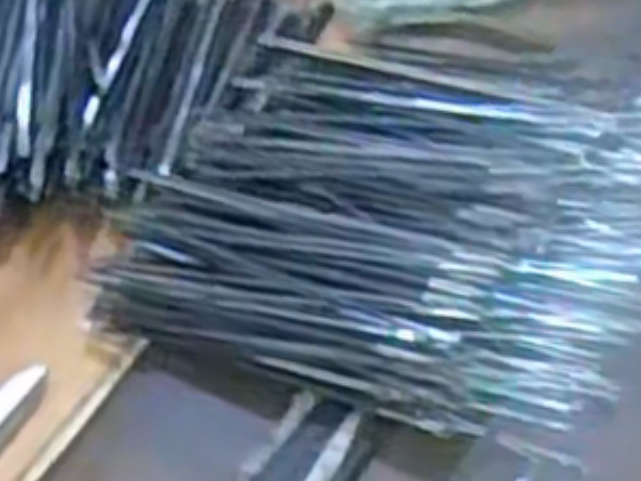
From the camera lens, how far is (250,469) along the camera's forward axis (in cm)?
59.2

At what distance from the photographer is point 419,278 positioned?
60.5 centimetres

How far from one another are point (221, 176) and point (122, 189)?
0.165ft

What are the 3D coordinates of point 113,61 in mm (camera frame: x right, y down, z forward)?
(-109, -94, 778)

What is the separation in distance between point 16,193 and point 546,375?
292 mm

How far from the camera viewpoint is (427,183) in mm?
661

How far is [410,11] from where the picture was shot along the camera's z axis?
81.1cm

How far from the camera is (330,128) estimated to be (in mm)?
717

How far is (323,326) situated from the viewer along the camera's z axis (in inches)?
23.42

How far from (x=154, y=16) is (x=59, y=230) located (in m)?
0.14

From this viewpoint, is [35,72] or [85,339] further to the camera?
[35,72]

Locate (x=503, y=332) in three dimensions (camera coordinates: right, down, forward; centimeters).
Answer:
(7.4, 3.7, 58.5)

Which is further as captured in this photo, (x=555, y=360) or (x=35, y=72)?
(x=35, y=72)

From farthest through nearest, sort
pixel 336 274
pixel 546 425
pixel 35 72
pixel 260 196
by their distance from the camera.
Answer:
pixel 35 72 > pixel 260 196 > pixel 336 274 > pixel 546 425

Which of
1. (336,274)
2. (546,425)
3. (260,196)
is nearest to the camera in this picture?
(546,425)

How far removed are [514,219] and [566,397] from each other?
9.5 cm

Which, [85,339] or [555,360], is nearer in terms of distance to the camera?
[555,360]

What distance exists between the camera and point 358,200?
2.188ft

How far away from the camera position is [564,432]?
0.56 m

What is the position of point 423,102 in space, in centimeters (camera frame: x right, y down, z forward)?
(5.0, -6.8, 71.2)

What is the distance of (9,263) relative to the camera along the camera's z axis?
0.75 metres

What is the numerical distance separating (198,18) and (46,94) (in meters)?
0.11
